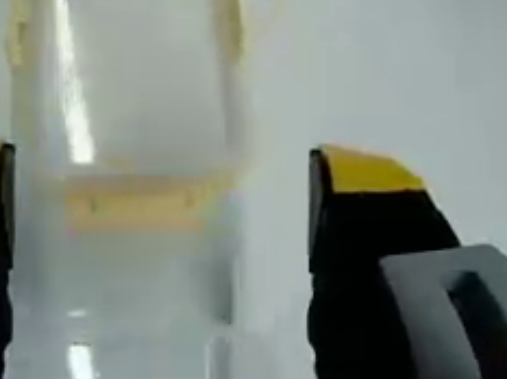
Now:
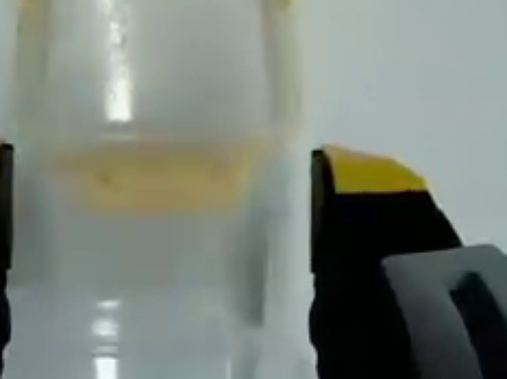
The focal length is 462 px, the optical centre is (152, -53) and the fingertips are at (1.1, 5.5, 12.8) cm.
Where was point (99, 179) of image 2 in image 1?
[83, 205]
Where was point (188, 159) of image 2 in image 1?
[158, 187]
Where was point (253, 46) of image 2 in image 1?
[211, 91]
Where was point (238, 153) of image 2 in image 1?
[201, 182]
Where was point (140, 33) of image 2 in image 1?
[113, 82]
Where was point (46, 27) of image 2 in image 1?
[36, 80]
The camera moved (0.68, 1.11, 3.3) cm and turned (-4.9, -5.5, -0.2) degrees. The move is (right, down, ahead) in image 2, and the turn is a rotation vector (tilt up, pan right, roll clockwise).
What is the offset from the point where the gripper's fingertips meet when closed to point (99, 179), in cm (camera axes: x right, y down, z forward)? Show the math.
In image 1: (83, 205)
Lens distortion: too large to triangulate
Estimated depth ≈ 15.6 cm
Right of the camera ≈ -2.0 cm
Down from the camera ≈ 8.6 cm
Offset = (right, down, depth) - fingertips = (-2.0, 8.6, 15.6) - (1.1, 5.5, 12.8) = (-3.1, 3.1, 2.8) cm
Between the fingers? no
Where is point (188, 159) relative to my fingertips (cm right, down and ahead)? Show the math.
In image 1: (158, 187)
Lens distortion: too large to triangulate
Estimated depth ≈ 16.0 cm
Right of the camera ≈ 1.3 cm
Down from the camera ≈ 7.9 cm
Offset = (right, down, depth) - fingertips = (1.3, 7.9, 16.0) - (1.1, 5.5, 12.8) = (0.2, 2.4, 3.2) cm
Between the fingers? no
